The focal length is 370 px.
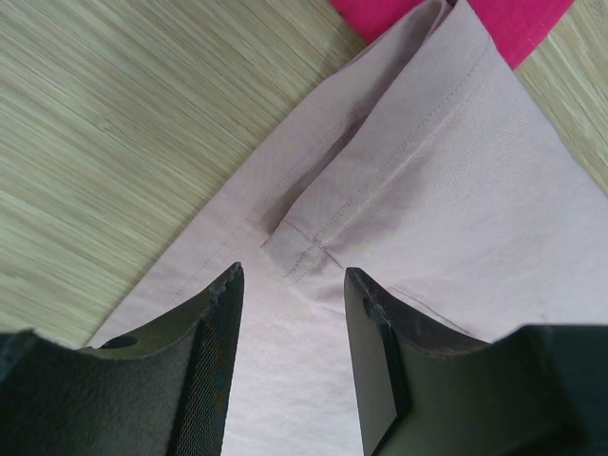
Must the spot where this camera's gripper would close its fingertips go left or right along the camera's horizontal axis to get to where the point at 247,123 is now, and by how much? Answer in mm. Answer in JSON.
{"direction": "left", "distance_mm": 22}

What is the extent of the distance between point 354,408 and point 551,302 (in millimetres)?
147

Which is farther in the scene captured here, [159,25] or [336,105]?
[336,105]

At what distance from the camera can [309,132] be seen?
172 mm

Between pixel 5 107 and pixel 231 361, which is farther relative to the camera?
pixel 5 107

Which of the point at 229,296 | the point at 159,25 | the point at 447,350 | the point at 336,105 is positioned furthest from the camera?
the point at 336,105

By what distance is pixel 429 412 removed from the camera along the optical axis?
0.061 meters

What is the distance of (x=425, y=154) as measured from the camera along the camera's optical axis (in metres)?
0.166

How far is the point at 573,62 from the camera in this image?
0.588 ft

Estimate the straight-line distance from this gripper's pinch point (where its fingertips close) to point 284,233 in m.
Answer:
0.037

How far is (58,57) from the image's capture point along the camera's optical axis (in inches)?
5.74

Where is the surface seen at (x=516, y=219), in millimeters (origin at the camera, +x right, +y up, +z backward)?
(114, 6, -200)

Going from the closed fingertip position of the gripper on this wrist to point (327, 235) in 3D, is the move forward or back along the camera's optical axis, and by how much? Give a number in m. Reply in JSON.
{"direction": "forward", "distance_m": 0.033}

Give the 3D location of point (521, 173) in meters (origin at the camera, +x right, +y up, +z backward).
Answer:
(0.107, 0.028, -0.184)

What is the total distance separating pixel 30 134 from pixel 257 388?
180 mm

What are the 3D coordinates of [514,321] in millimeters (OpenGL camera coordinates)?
(136, -59, -240)

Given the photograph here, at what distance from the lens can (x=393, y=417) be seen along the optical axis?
0.078m

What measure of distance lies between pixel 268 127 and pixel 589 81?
0.162m

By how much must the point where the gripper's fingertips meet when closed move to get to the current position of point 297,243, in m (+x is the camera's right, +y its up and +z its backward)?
(0.000, 0.012, -0.033)

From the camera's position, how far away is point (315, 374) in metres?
0.234

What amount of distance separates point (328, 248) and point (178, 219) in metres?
0.074

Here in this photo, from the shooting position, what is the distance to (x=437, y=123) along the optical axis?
0.159m

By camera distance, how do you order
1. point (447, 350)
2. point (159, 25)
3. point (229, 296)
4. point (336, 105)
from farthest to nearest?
point (336, 105), point (159, 25), point (229, 296), point (447, 350)

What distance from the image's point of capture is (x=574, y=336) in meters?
0.035

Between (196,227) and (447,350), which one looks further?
(196,227)

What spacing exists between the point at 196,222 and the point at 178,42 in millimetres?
79

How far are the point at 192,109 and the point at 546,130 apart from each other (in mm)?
163
